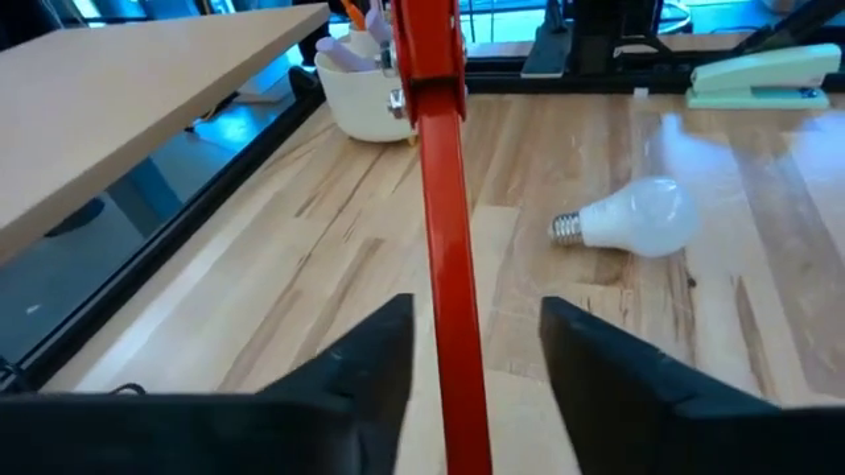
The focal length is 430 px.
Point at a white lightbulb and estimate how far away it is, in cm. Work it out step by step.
Pixel: (641, 222)
Edge pixels: (611, 195), (638, 254)
Apparent size = √((638 - 611)² + (254 - 195)²) = 65 px
True size ≈ 4.8 cm
Depth = focal length × true size / apparent size = 430 × 4.8 / 65 = 31.8 cm
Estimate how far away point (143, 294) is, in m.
0.388
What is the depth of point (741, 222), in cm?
33.6
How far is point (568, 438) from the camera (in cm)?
7.8
